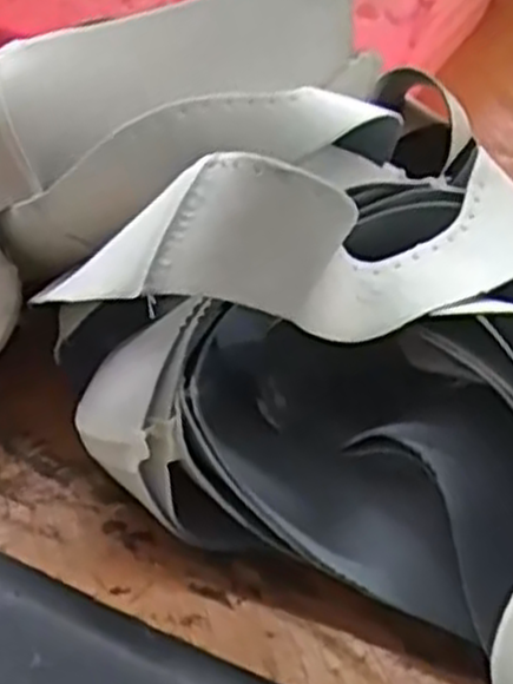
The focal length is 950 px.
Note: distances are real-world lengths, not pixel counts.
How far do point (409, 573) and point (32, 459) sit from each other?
0.528 feet

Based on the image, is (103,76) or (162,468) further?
(103,76)

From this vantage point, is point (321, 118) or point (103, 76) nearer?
point (321, 118)

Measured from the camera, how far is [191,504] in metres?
0.365

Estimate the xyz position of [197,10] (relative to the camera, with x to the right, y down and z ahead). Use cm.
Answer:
(-2.6, -14.8, 41.0)

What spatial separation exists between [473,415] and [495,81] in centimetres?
38.0

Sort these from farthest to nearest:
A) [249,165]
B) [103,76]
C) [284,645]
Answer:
[103,76] > [284,645] > [249,165]

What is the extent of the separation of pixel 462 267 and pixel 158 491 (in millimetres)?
140

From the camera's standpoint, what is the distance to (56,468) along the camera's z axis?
1.296 feet

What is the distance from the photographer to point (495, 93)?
67.1 centimetres

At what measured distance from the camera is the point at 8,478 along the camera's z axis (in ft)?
1.282

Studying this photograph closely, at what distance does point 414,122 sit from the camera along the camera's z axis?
1.666ft

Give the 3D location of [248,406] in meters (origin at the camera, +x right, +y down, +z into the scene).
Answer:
(-0.004, 0.027, 0.403)

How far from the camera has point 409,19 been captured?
20.63 inches

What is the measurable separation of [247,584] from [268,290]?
0.389 ft

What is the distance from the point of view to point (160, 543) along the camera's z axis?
372 millimetres

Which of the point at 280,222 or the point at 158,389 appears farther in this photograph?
the point at 158,389

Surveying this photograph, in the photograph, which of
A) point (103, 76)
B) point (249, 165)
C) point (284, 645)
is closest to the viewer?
point (249, 165)

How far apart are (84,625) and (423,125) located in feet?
1.045

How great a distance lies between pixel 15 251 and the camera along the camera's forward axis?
0.410 metres

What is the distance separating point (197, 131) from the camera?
37.6cm

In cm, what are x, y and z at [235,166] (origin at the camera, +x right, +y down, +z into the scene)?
(-0.7, -5.7, 30.5)

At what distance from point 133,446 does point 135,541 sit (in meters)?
0.047
